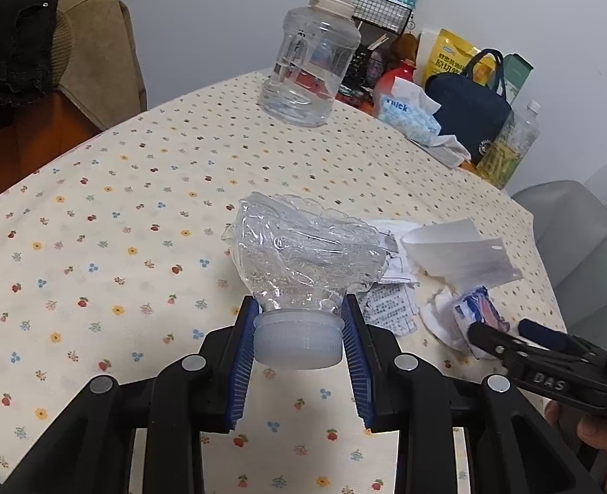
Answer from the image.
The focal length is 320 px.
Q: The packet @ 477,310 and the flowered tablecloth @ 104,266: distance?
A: About 289 mm.
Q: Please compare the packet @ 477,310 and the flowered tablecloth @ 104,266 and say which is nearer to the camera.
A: The flowered tablecloth is closer to the camera.
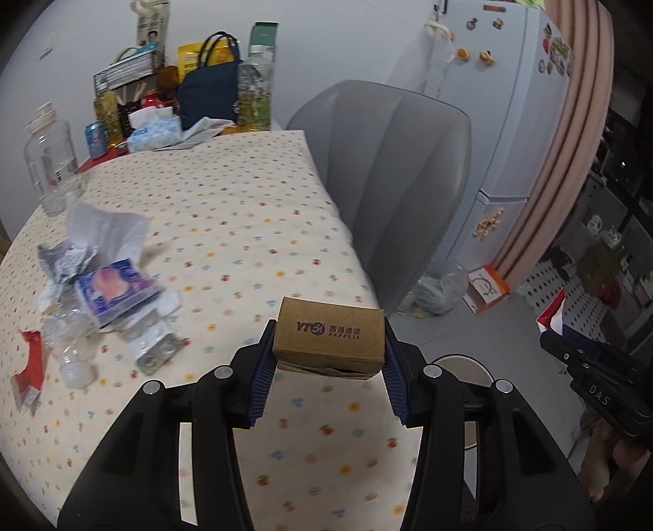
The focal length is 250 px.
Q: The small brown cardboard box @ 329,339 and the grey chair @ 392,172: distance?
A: About 517 mm.
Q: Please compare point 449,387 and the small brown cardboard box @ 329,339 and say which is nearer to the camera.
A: Point 449,387 is closer to the camera.
